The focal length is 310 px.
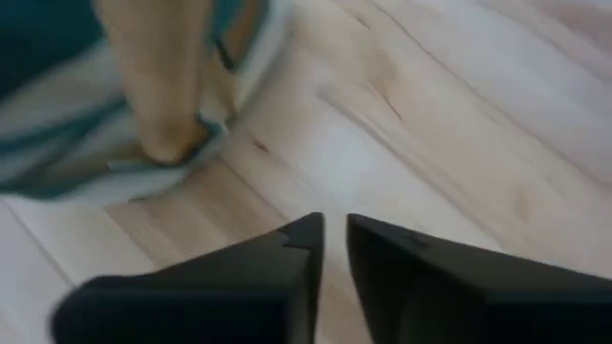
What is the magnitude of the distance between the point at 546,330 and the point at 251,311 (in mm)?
37

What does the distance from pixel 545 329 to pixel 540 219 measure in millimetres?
187

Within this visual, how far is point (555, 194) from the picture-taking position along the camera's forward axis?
0.624 feet

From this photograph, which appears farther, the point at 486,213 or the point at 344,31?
the point at 344,31

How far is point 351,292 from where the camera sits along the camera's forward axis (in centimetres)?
18.5

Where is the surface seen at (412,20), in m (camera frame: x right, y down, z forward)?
(0.077, -0.112, 0.225)

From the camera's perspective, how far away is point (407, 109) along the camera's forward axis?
0.687 feet

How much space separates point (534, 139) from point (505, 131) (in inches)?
0.72

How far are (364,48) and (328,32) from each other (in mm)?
30

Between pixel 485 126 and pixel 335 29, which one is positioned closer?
pixel 485 126

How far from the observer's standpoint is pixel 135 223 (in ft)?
0.669

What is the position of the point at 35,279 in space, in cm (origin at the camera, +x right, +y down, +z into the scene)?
(-17.7, 6.9, 20.0)

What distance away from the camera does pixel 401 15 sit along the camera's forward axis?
226mm

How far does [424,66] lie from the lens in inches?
8.49

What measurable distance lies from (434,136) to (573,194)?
9.0 centimetres

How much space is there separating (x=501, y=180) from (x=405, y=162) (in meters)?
0.060

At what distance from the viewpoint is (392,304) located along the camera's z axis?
0.226ft

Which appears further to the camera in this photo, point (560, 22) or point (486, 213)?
point (560, 22)

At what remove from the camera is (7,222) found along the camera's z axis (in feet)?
0.690

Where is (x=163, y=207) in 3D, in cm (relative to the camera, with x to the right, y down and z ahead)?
(-9.6, 2.3, 20.5)

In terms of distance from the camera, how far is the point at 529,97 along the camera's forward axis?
0.206 m
